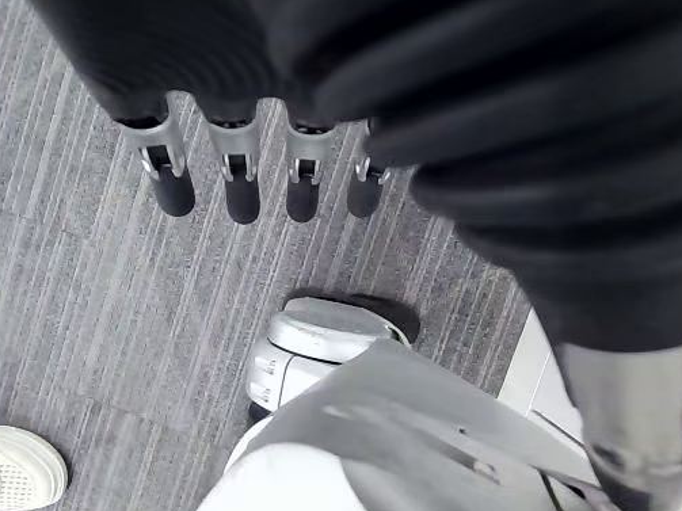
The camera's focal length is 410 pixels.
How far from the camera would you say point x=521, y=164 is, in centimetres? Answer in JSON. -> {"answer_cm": 6.3}
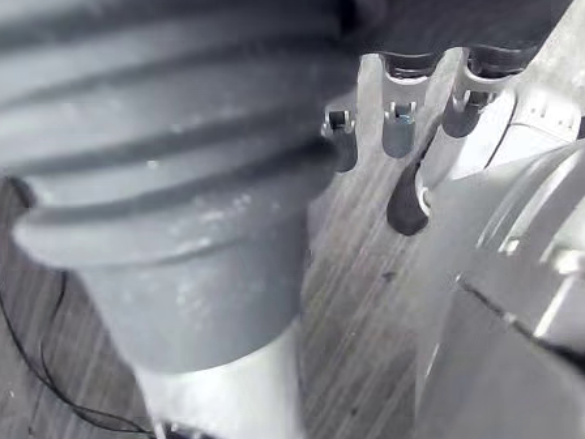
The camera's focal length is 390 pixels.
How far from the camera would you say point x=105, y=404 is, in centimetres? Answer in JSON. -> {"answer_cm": 71.6}
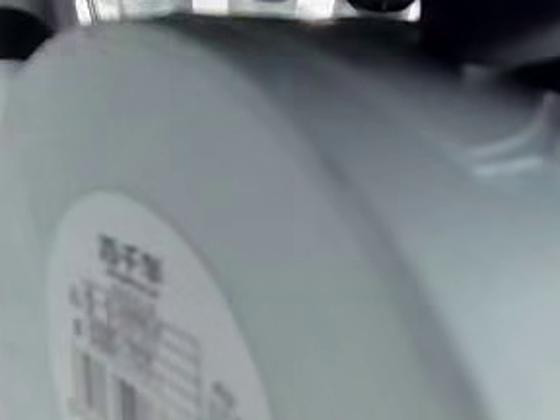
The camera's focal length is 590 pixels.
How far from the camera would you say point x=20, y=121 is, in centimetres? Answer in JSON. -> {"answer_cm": 8.4}
